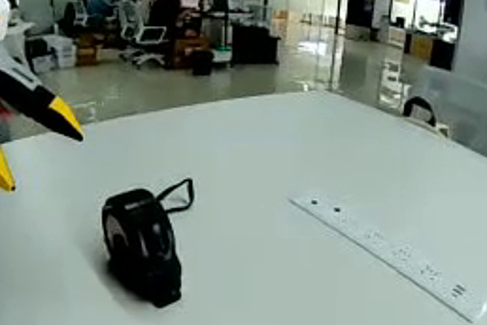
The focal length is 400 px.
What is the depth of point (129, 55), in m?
4.605
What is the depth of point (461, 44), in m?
3.938
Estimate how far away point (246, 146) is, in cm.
69.9
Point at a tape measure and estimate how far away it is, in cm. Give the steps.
Position in the image: (142, 242)
Endpoints: (135, 294), (149, 191)
Size in the image = sqrt((149 - 135)**2 + (294 - 191)**2) = 104 px
Actual size ~ 9.6 cm
Distance from the camera = focal length * actual size / size in the image = 400 * 9.6 / 104 = 36.9 cm
